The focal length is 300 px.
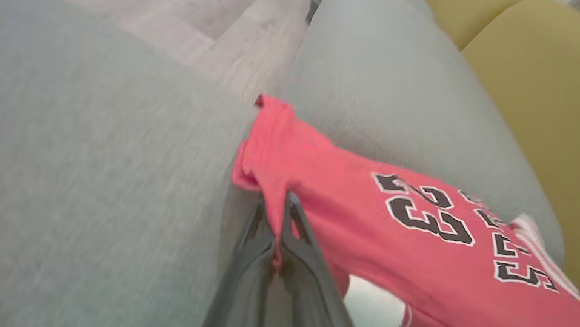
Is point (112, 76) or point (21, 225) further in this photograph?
point (112, 76)

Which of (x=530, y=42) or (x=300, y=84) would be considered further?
(x=530, y=42)

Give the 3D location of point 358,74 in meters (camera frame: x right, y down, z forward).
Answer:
(0.113, -0.147, 0.502)

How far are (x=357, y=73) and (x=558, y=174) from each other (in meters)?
0.560

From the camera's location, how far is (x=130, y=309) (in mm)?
113

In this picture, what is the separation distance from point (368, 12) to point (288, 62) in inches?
18.48

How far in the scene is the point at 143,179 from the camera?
0.155 m

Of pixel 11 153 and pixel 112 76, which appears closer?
pixel 11 153

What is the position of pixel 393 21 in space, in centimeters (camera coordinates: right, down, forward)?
(27.0, -37.1, 79.8)

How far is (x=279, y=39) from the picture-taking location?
1264 mm

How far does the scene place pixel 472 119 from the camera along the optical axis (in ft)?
1.977

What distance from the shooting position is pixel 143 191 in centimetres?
15.0

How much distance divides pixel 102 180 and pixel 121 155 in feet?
0.065

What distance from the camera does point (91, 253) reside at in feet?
0.390

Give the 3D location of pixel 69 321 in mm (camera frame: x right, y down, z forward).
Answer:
(-82, 59, 100)

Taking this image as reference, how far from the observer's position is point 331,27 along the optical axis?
2.338 ft

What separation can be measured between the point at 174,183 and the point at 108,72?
10.1 cm

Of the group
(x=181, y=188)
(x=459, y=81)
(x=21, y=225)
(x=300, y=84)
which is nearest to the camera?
(x=21, y=225)

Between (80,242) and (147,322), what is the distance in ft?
0.146

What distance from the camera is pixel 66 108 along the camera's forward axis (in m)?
0.161

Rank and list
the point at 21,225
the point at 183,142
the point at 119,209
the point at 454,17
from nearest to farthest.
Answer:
the point at 21,225, the point at 119,209, the point at 183,142, the point at 454,17

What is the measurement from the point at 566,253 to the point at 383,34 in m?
0.583

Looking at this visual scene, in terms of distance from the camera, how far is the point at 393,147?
16.60 inches
